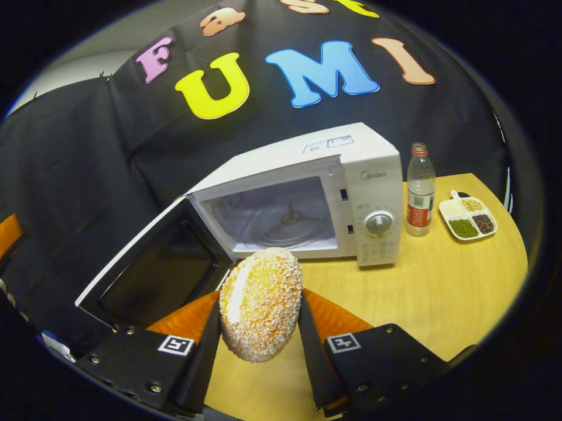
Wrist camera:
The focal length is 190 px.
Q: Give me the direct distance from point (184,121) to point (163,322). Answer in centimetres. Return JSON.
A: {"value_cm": 84.6}
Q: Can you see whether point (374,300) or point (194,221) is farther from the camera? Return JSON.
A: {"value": "point (194,221)"}
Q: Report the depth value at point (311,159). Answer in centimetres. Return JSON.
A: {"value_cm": 25.7}
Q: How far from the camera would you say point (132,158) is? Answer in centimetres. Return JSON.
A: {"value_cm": 70.5}
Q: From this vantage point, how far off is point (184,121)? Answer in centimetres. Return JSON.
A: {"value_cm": 65.0}
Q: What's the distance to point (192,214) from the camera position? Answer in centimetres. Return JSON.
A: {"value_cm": 37.0}
